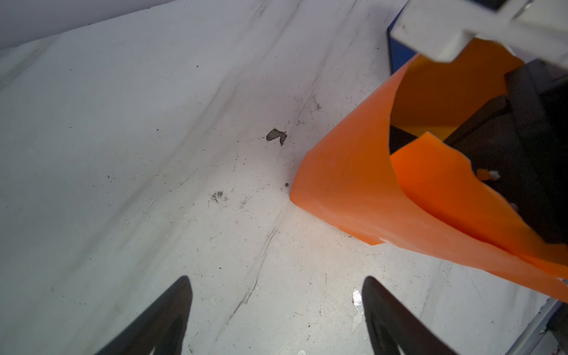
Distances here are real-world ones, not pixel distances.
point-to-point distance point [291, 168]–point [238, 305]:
18 centimeters
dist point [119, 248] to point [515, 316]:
58 centimeters
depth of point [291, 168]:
30 centimeters
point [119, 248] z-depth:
25 centimeters
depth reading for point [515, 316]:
31 centimeters
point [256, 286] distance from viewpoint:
26 centimeters
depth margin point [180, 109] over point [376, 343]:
21 centimeters
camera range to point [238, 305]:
25 centimeters
